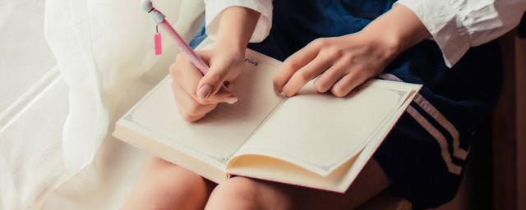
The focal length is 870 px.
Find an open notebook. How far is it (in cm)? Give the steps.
Pixel: (271, 128)
Edges: (113, 133), (392, 125)
Apparent size = sqrt((392 - 113)**2 + (133 - 125)**2) = 279 px
True size ~ 27.0 cm
Depth = focal length * true size / apparent size = 870 * 27.0 / 279 = 84.2 cm
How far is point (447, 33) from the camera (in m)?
0.908
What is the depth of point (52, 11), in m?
0.871
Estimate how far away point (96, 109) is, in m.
0.951
